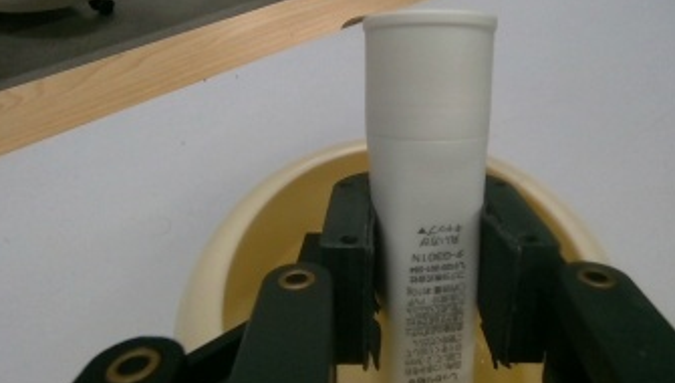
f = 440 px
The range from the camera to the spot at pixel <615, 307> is 2.4in.
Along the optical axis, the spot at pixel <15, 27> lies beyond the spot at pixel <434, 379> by 53.3in.
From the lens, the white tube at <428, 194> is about 3.2in away.
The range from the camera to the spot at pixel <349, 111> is 10.8in.
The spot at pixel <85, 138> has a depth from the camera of 10.3in.
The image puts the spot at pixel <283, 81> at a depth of 11.5in.
